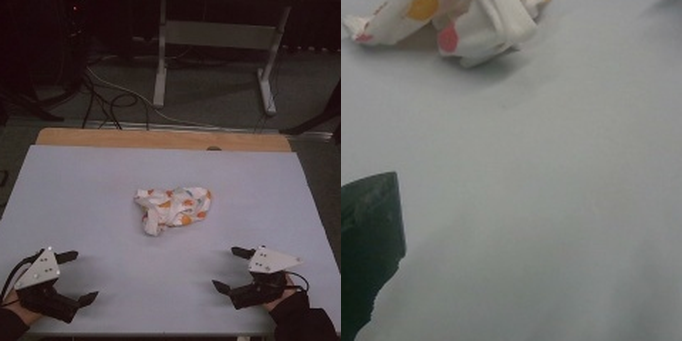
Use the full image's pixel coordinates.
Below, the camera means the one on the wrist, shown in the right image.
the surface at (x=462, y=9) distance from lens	24 cm
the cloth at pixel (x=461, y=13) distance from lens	24 cm
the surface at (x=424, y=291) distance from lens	15 cm
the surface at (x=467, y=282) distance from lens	16 cm
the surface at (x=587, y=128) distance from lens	22 cm
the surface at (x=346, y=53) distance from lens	28 cm
